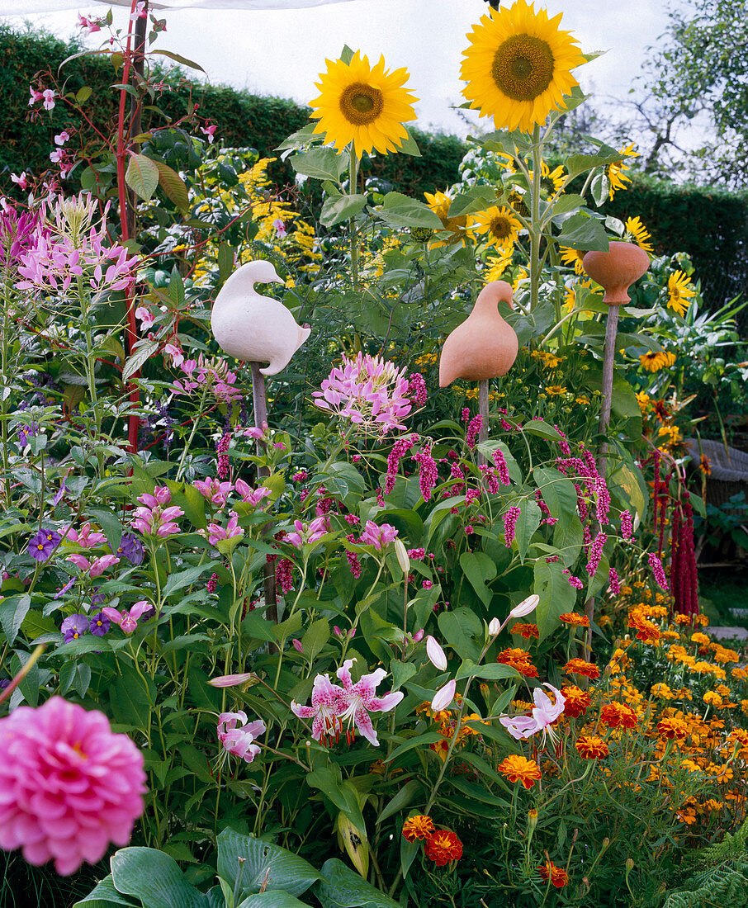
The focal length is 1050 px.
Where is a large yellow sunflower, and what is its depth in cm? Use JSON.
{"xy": [363, 106], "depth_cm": 229.5}
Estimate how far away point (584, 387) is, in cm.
248.1
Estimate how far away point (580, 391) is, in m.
2.512
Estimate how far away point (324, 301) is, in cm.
238.4
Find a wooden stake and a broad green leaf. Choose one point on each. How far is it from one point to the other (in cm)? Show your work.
Wooden stake: pixel (262, 473), depth ≈ 177.3 cm
Broad green leaf: pixel (262, 864), depth ≈ 140.5 cm
Gap across the image ≈ 51.9 cm
Depth gap = 177.3 − 140.5 = 36.8 cm
Straight-line distance = √(gap across the image² + depth gap²) = √(51.9² + 36.8²) = 63.6 cm
